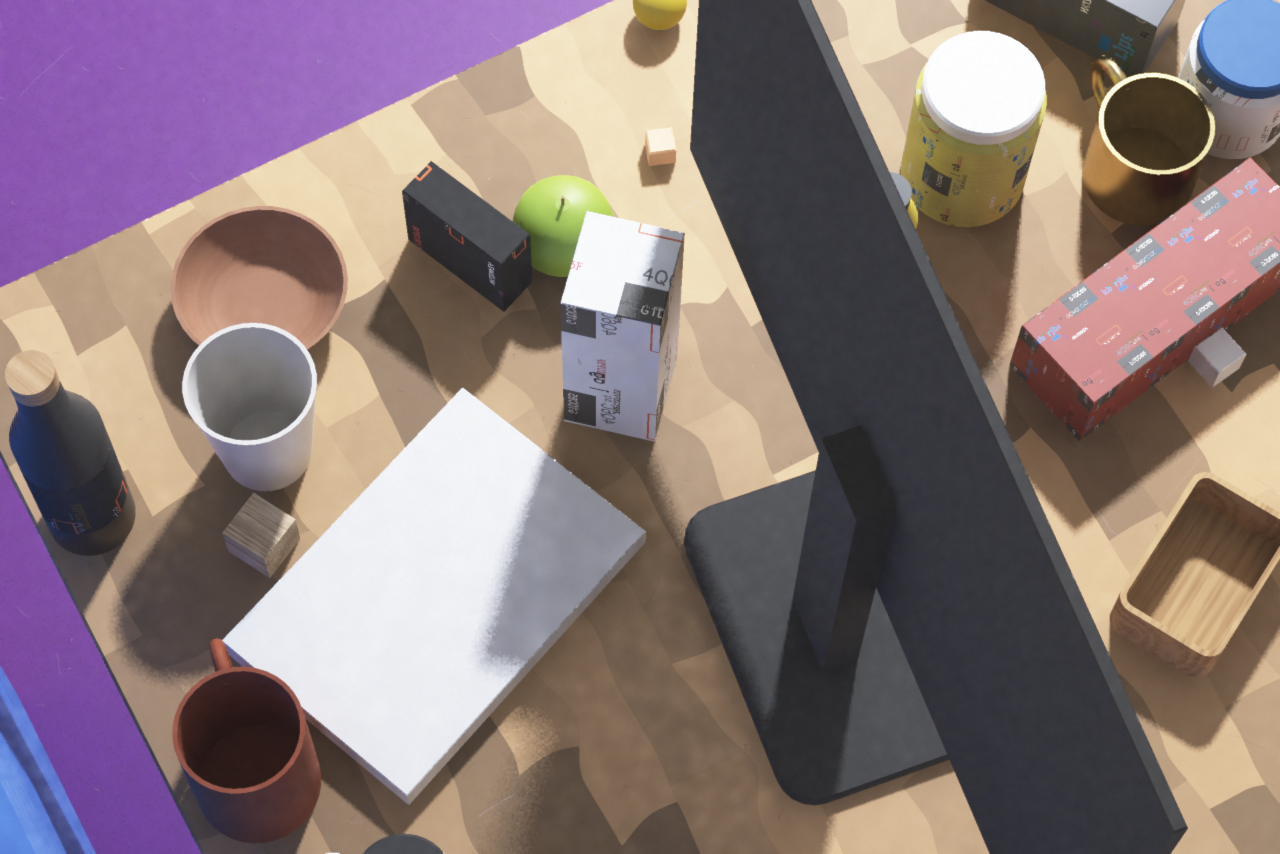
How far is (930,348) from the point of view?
1.480m

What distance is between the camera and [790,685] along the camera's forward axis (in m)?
1.899

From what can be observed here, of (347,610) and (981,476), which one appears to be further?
(347,610)

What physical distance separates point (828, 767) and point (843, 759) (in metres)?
0.011

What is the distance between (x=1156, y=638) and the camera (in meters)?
1.897

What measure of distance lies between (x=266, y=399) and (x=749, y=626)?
0.366 metres

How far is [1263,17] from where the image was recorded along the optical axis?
2.007 m

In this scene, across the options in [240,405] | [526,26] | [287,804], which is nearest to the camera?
[287,804]

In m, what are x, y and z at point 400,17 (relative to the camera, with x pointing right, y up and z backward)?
(-0.249, 0.426, -2.983)

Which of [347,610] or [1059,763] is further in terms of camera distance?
[347,610]

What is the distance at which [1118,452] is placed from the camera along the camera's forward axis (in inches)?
77.97

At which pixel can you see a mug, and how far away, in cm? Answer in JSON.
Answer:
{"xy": [246, 750], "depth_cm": 188.2}

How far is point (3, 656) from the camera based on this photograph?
106.19 inches

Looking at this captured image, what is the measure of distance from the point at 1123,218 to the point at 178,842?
1.098 m

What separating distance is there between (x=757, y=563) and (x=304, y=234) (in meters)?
0.396

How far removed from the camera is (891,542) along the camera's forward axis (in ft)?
5.602

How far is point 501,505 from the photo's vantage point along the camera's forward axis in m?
1.935

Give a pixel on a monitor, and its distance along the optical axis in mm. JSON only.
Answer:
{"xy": [892, 494], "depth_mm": 1666}

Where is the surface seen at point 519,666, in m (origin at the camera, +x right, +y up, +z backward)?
(-0.079, -0.158, -1.889)
